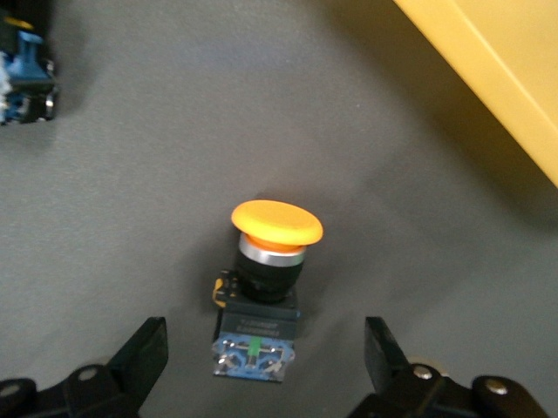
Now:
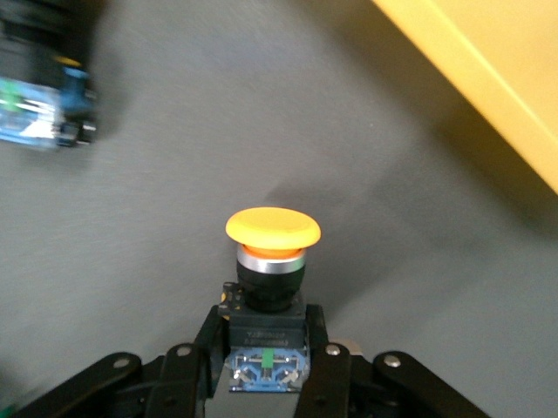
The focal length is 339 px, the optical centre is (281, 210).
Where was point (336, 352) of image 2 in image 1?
on the gripper
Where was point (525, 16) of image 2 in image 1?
out of view
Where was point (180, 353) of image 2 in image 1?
on the gripper
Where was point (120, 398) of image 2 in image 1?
on the gripper
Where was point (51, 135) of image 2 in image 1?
out of view
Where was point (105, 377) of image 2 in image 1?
on the gripper
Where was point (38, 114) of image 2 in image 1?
out of view
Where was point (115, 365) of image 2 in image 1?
on the gripper
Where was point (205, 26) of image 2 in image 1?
out of view
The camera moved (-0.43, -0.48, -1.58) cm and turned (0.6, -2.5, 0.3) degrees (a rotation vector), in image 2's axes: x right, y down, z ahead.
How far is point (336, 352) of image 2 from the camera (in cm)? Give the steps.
In image 1: it moves with the camera, so can't triangulate
Estimated depth ~ 11.6 cm
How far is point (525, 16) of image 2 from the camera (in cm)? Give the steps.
In image 1: out of view, so can't triangulate
Estimated depth ~ 15.7 cm
